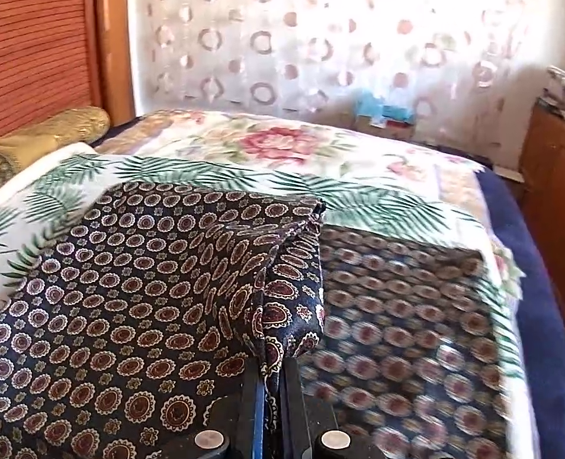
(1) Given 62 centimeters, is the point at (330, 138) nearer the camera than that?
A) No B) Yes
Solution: A) No
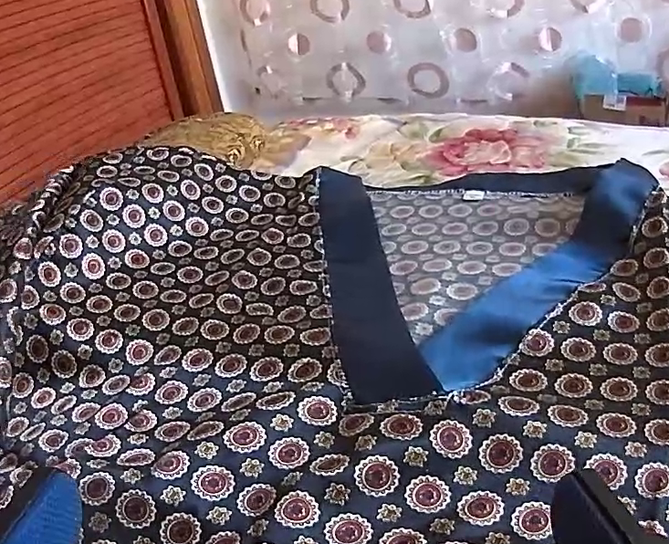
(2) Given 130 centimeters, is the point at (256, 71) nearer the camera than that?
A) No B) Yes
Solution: A) No
